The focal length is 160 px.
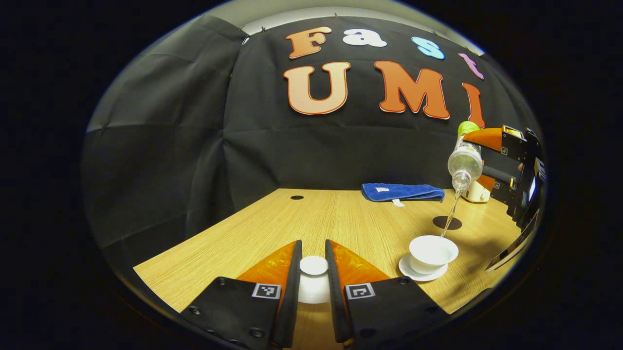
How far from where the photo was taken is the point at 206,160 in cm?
55.7

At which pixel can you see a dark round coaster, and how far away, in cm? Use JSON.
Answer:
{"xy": [439, 222], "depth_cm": 31.0}

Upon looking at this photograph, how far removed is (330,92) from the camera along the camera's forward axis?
1.922 feet

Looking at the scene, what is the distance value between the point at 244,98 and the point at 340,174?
633 millimetres

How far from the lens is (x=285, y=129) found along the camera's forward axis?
2.240ft

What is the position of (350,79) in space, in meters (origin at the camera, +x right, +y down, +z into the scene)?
(0.169, -0.486, 0.543)

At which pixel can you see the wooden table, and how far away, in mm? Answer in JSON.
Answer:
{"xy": [272, 228], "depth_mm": 353}

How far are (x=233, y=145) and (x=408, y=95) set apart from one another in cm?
84.2

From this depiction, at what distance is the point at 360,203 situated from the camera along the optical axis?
55.1cm

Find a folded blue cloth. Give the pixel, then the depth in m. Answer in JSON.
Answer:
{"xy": [403, 192], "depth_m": 0.550}

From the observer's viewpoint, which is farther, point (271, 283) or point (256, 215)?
point (256, 215)

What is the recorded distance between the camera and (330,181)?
0.721 metres

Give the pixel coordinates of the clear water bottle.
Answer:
(465, 158)

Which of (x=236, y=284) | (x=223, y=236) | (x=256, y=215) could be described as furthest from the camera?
(x=256, y=215)

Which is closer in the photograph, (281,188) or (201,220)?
(201,220)

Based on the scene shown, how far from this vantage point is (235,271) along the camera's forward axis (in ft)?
0.590

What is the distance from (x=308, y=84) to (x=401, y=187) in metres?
0.665

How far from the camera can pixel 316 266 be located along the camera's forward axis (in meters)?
0.100

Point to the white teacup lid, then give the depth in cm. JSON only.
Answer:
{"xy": [313, 279], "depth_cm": 8.8}

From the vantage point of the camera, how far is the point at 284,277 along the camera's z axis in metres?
0.081

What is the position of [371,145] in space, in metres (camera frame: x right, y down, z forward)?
(0.251, -0.153, 0.613)

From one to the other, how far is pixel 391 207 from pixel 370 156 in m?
0.263
